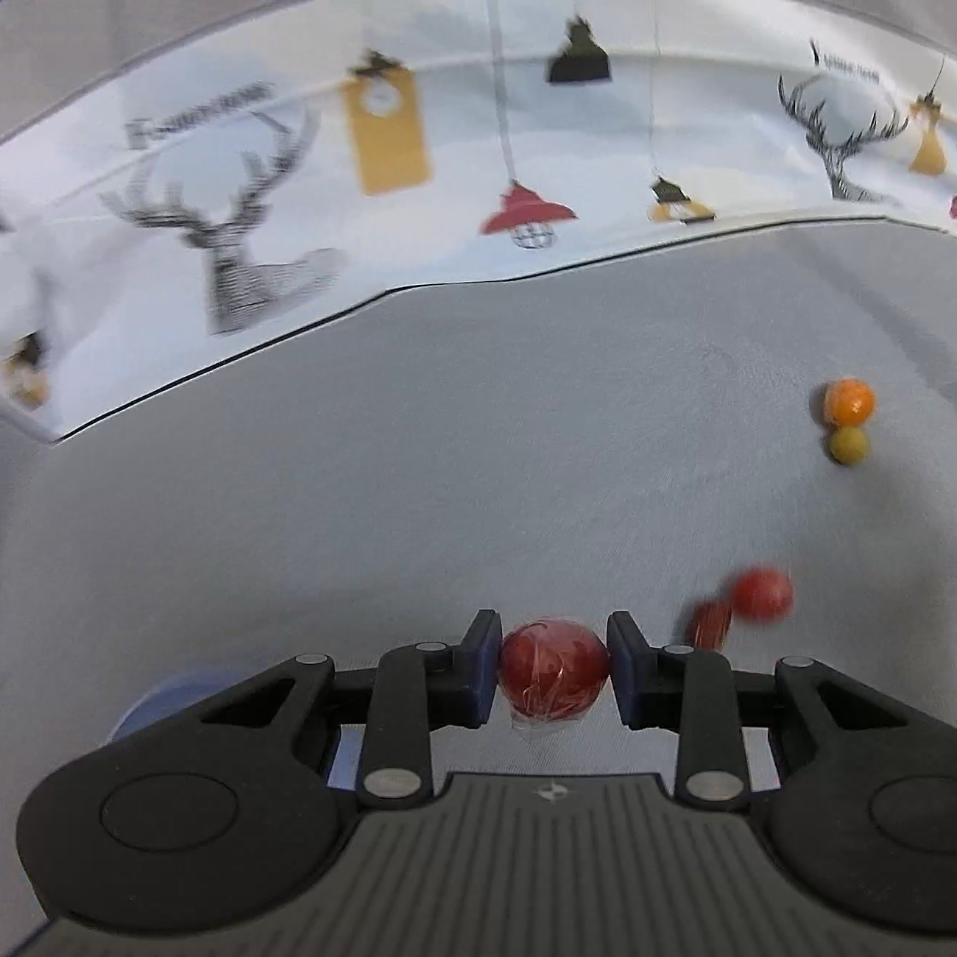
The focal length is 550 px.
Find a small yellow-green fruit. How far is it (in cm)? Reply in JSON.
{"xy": [848, 446], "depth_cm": 32.2}
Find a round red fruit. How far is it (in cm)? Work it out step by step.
Pixel: (553, 676)
Endpoints: (548, 618), (560, 721)
Apparent size = √((560 - 548)² + (721 - 618)²) = 104 px
Actual size ≈ 2.5 cm
Distance = focal length · actual size / apparent size = 550 · 2.5 / 104 = 13.2 cm
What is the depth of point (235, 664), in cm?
25.0
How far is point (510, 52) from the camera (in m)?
0.330
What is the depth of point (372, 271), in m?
0.374
